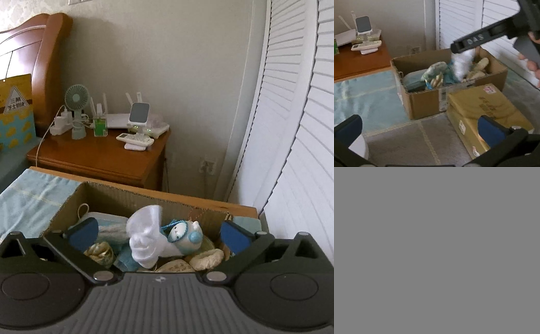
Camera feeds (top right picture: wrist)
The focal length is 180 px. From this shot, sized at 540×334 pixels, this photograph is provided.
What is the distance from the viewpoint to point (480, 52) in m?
0.444

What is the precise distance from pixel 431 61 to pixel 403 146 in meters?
0.217

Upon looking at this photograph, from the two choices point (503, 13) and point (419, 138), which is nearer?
point (419, 138)

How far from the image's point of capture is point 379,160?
0.262 metres

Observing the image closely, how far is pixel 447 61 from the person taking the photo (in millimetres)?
444

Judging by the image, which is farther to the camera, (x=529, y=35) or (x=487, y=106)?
(x=487, y=106)

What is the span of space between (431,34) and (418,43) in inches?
3.80

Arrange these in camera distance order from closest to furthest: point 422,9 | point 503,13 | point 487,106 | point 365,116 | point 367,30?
point 487,106 < point 365,116 < point 503,13 < point 367,30 < point 422,9

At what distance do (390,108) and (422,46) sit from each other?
0.795m

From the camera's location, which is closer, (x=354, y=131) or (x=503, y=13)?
(x=354, y=131)

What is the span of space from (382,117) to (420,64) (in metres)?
0.154

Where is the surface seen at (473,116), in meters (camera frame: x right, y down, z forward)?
(0.056, 0.050, 0.265)

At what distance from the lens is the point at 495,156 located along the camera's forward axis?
0.071 metres

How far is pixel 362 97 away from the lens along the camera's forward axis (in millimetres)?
389

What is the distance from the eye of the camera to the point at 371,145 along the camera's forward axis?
285mm

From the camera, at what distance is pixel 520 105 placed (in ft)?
1.173

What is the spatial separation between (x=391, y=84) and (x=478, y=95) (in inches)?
8.85

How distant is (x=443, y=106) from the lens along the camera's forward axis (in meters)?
0.343

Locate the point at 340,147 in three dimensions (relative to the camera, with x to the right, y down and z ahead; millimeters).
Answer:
(-44, 31, 70)

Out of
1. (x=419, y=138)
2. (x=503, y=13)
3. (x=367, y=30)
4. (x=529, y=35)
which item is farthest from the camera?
(x=367, y=30)

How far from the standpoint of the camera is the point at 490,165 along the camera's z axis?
0.212ft

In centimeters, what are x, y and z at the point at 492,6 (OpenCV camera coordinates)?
(17.8, -23.9, 50.9)

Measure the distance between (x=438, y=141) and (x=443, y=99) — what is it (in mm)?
79
